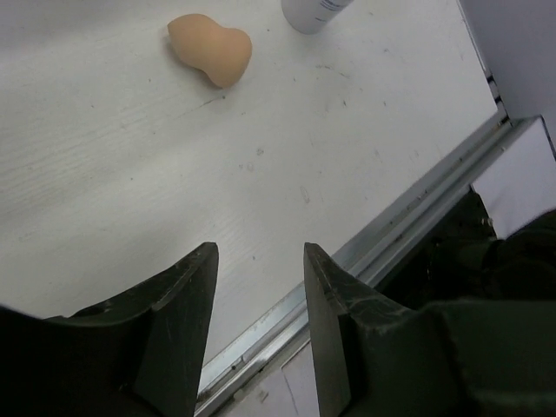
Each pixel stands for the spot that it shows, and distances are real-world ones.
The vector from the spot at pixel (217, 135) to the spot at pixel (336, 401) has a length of 20.5 cm.
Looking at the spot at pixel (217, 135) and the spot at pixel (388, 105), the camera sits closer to the spot at pixel (217, 135).
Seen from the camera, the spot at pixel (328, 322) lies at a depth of 8.6 cm.
